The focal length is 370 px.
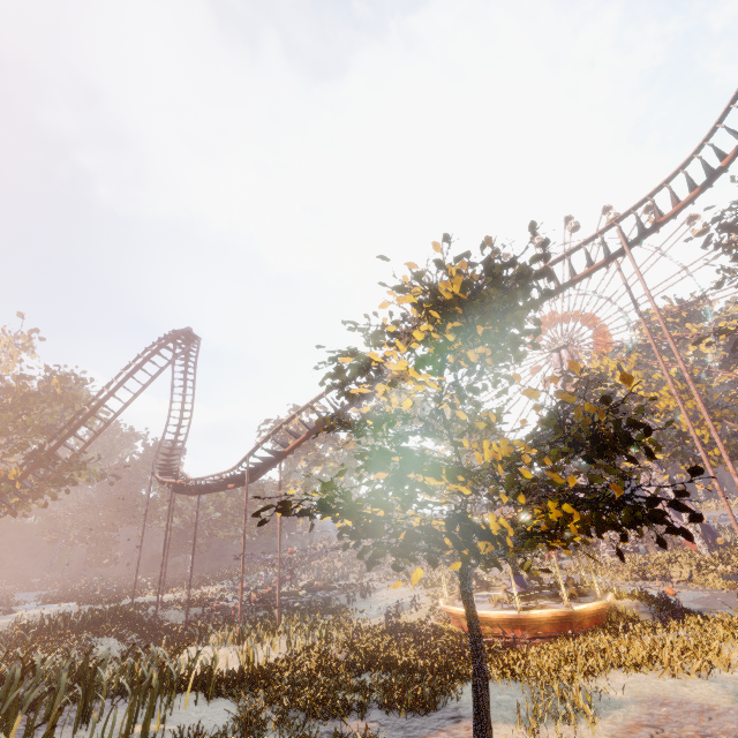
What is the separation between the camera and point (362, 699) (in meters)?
7.73

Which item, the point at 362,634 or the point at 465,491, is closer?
the point at 465,491

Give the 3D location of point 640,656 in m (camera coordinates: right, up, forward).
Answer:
(6.44, -6.82, 8.75)

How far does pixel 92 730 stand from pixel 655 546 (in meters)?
56.3

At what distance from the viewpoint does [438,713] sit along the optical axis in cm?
742

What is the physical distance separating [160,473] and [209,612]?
42.1ft

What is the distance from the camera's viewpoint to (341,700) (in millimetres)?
7906

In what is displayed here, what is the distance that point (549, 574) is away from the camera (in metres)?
37.1

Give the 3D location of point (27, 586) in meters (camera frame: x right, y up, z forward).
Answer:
(-58.55, -37.22, 63.19)

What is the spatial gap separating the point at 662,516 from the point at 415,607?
77.5ft

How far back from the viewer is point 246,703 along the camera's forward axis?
8.10 m

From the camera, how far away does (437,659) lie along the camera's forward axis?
15477 millimetres

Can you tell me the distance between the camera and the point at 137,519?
72.5m

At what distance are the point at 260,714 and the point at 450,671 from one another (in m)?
4.85

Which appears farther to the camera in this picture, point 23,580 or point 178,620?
point 23,580

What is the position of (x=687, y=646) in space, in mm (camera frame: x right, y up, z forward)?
(7966, -6928, 9219)

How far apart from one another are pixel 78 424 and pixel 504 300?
3085 cm

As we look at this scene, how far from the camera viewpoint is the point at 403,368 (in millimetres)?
5551

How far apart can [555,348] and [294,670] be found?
5196cm

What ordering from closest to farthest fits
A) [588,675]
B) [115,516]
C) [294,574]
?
[588,675], [294,574], [115,516]

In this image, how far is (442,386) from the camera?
5.79m

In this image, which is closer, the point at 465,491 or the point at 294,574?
the point at 465,491

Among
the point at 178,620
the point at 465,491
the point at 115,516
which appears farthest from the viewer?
the point at 115,516
